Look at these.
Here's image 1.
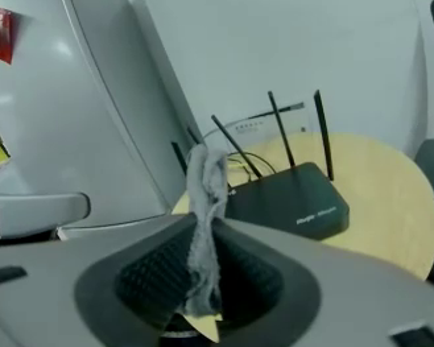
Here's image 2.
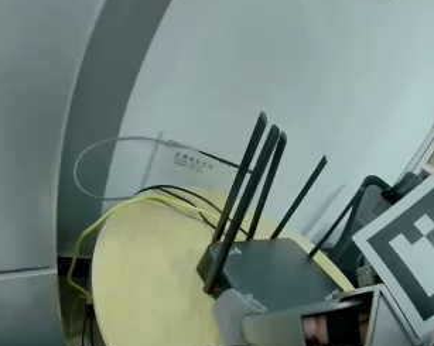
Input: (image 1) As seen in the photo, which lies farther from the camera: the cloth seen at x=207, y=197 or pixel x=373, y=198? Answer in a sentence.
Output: Of the cloth seen at x=207, y=197 and pixel x=373, y=198, the one farther from the camera is pixel x=373, y=198.
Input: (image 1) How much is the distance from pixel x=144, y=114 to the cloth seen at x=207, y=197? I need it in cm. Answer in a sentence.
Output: The distance separating pixel x=144, y=114 and the cloth seen at x=207, y=197 is roughly 62.0 centimetres.
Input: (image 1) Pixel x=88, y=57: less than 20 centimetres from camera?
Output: No
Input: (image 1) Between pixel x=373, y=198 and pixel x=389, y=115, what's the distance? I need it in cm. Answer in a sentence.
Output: As the crow flies, pixel x=373, y=198 to pixel x=389, y=115 is 49.5 centimetres.
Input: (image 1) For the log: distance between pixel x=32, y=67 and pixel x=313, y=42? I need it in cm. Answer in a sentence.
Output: A straight line from pixel x=32, y=67 to pixel x=313, y=42 would be 86.3 centimetres long.
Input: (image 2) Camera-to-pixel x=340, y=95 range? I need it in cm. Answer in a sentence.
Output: Seen from the camera, pixel x=340, y=95 lies at a depth of 67.7 centimetres.
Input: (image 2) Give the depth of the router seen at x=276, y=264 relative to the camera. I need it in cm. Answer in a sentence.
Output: The router seen at x=276, y=264 has a depth from the camera of 31.0 centimetres.
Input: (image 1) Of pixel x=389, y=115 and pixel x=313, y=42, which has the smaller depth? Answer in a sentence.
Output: Weighing pixel x=389, y=115 against pixel x=313, y=42 for camera distance, the nearer is pixel x=313, y=42.
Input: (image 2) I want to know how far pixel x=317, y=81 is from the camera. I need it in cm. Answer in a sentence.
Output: Pixel x=317, y=81 sits 62.4 centimetres from the camera.
